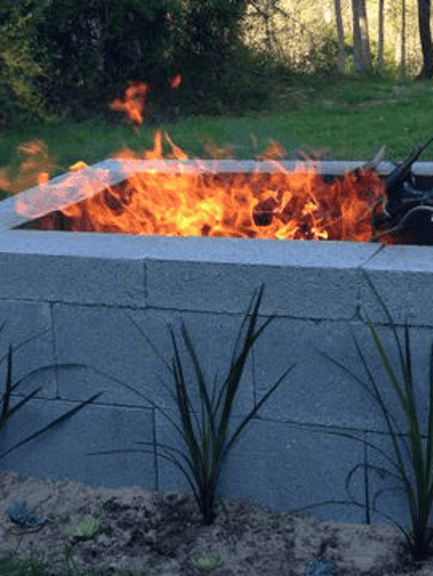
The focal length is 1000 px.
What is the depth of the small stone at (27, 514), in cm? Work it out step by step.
Edges: (10, 503), (39, 527)
Real size ~ 11.9 cm
Size in the image = sqrt((39 - 10)**2 + (527 - 503)**2) = 38 px
Distance = focal length * real size / size in the image = 1000 * 11.9 / 38 = 313.2 cm
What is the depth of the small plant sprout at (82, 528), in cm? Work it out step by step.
Edges: (68, 538), (99, 520)
Real size ~ 10.8 cm
Size in the image = sqrt((99 - 68)**2 + (538 - 520)**2) = 36 px
Distance = focal length * real size / size in the image = 1000 * 10.8 / 36 = 300.0 cm
